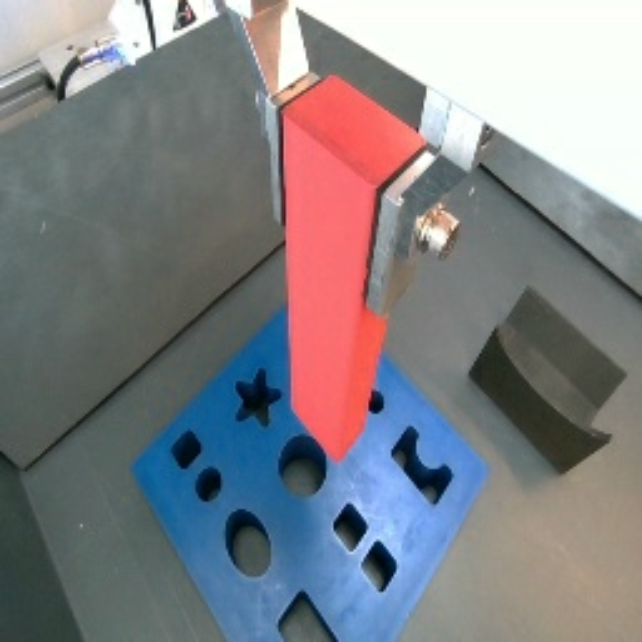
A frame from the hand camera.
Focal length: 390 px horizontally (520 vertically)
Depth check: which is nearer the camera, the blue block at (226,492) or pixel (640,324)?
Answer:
the blue block at (226,492)
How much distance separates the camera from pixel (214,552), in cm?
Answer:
31.5 centimetres
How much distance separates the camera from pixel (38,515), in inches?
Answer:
14.6 inches
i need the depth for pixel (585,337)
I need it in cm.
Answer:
42.8 centimetres
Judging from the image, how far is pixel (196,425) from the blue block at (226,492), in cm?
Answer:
5.6 centimetres
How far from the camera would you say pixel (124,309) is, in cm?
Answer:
41.5 centimetres
